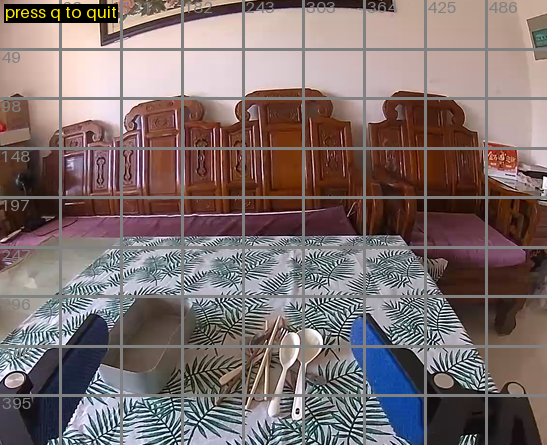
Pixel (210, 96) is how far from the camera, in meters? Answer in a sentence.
Its depth is about 1.54 m.
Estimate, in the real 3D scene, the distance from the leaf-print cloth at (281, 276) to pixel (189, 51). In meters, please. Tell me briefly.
roughly 1.42 m
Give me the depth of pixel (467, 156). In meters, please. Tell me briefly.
1.40 m, roughly.
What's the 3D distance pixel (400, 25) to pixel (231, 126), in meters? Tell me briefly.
Roughly 1.16 m in a straight line.
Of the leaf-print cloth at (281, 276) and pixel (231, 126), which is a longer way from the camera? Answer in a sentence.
It would be pixel (231, 126).
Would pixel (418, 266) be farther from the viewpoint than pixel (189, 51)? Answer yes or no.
no
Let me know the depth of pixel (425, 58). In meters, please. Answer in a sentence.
That's 1.34 m.
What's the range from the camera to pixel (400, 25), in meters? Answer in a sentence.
It's roughly 1.30 m from the lens.
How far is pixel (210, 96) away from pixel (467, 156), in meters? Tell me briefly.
~1.50 m
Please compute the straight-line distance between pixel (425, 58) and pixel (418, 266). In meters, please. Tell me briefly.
Just about 1.30 m.
